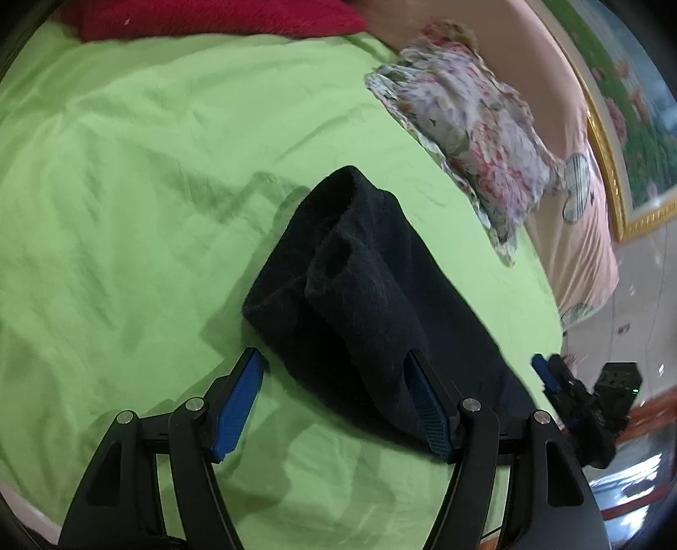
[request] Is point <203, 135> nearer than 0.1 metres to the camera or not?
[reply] no
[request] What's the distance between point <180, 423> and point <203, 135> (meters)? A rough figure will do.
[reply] That's roughly 0.16 metres.
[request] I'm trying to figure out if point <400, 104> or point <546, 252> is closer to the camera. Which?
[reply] Point <400, 104>.
